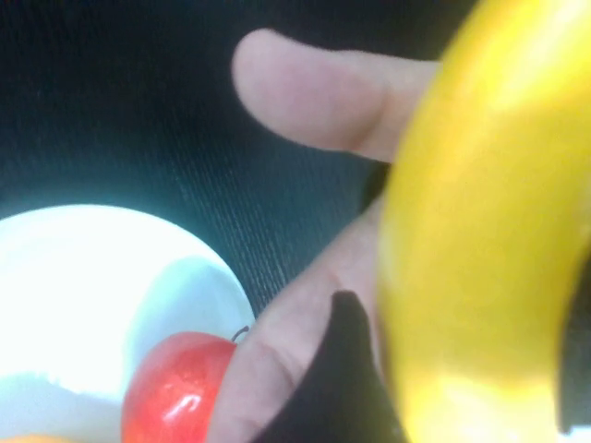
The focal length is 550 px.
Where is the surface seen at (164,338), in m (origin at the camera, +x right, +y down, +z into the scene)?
(-0.066, 0.059, 0.298)

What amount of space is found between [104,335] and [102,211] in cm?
6.4

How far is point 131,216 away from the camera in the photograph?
27.9 centimetres

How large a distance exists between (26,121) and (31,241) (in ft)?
0.181

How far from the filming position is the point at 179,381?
26.9cm

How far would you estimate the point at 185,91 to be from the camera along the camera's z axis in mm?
275

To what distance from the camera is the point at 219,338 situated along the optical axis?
11.69 inches

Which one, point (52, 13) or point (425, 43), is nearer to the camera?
point (52, 13)

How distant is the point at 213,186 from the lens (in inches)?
11.61

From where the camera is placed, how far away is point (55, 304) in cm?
27.2

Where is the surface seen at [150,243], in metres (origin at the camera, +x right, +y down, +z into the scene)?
(-0.071, 0.008, 0.286)

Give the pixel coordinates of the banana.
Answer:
(480, 232)

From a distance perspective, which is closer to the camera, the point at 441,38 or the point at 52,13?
the point at 52,13

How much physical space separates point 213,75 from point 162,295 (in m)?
0.117

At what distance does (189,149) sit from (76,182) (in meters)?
0.057

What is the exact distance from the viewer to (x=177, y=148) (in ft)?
0.920

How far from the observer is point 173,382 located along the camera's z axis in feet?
0.880
